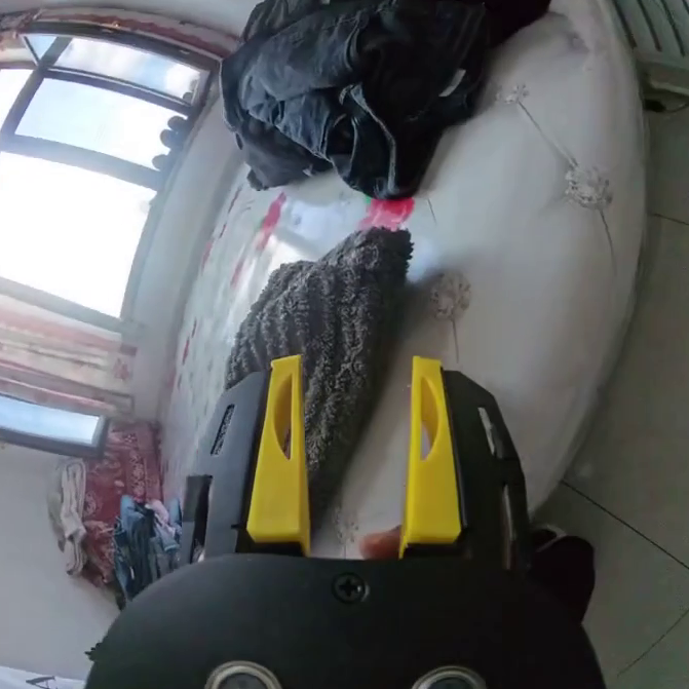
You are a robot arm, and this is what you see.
Question: Less than 2.1 inches from the camera: is that where the surface at (534, 508) is?
Answer: no

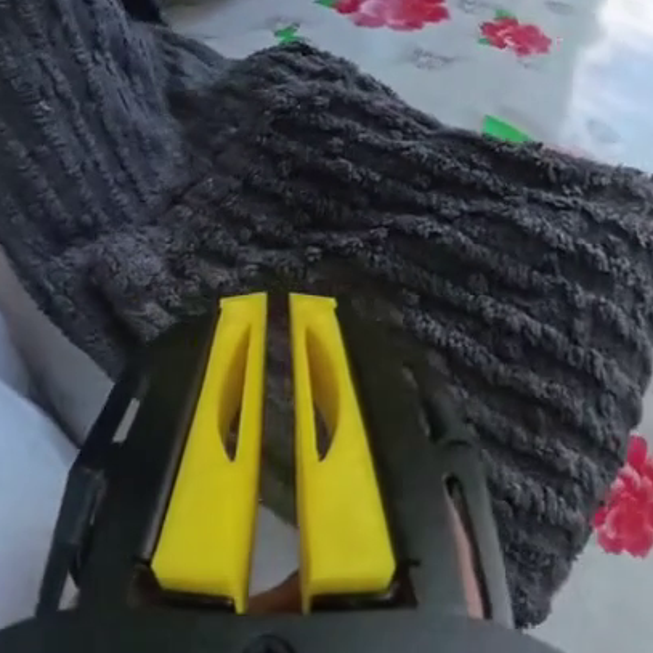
Question: Less than 10 inches from the camera: is that where the surface at (289, 7) is?
Answer: no

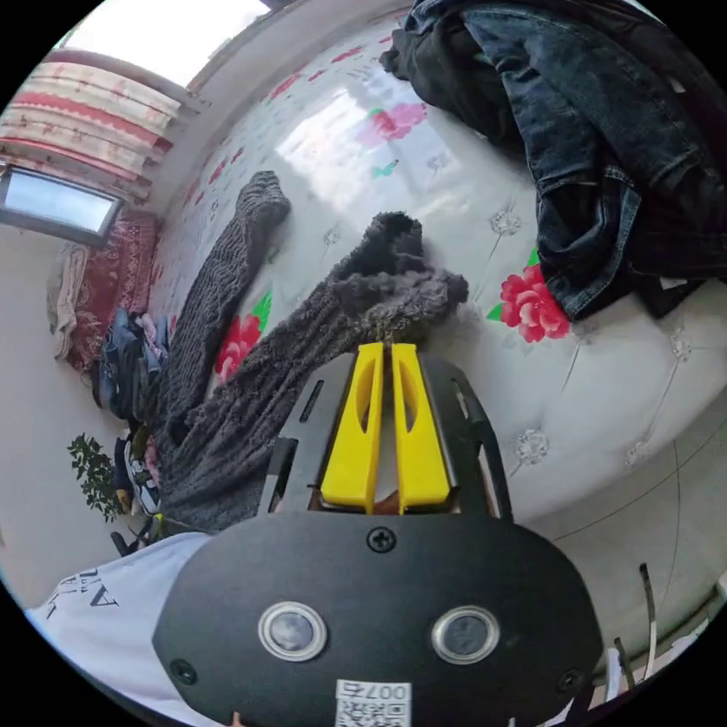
Question: Less than 5 inches from the camera: is that where the surface at (466, 218) is?
Answer: no

